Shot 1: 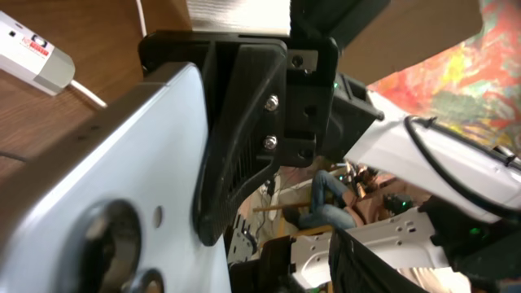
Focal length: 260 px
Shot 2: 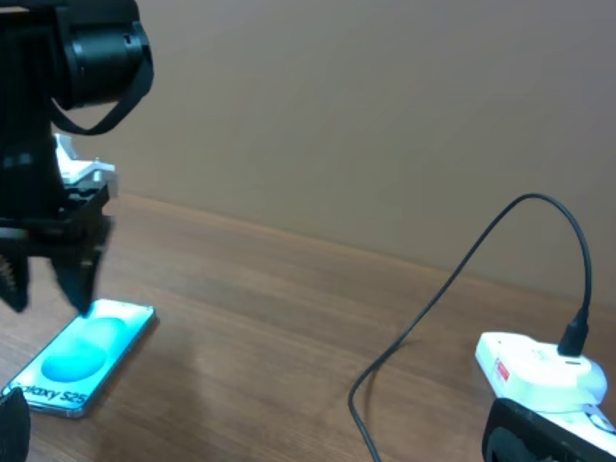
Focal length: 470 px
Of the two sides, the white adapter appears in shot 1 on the left.
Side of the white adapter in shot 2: right.
